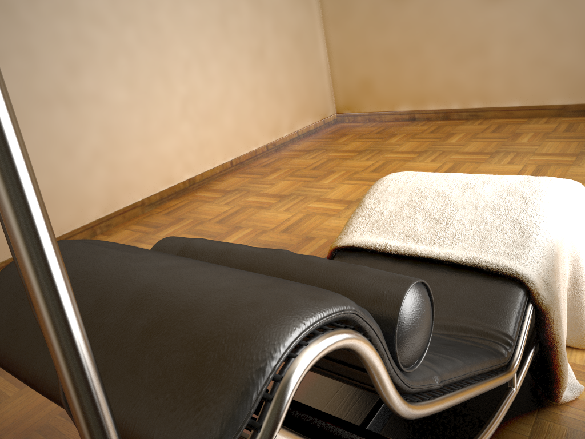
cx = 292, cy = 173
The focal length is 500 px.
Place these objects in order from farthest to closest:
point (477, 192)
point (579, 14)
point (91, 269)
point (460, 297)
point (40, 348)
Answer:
point (579, 14), point (477, 192), point (460, 297), point (91, 269), point (40, 348)

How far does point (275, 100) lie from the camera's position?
4.62m

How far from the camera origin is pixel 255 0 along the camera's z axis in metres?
4.37

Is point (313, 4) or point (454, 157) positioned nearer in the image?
point (454, 157)

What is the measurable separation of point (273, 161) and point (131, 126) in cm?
130

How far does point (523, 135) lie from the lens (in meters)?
3.79

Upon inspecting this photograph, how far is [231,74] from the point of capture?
4.17 metres

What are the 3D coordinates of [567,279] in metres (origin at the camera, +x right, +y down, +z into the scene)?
(0.77, 0.30, 1.42)

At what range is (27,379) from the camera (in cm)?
59

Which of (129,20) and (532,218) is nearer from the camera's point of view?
(532,218)

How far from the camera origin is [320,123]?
5.20m

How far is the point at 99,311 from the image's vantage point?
604 mm

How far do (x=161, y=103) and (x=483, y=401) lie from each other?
2.90m

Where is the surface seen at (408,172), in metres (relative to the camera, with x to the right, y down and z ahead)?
(0.42, 0.00, 1.81)

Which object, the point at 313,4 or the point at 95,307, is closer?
the point at 95,307

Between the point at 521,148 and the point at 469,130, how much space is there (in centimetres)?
76

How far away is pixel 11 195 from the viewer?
0.99 ft

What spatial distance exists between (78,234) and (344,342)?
118 inches

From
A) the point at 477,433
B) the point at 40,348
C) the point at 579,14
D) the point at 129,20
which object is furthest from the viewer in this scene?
the point at 579,14

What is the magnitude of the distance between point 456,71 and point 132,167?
2.91 m

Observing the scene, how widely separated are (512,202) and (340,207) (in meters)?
1.62

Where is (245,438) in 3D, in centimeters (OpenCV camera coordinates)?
(-11, 62, 119)

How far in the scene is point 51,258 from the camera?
0.32m
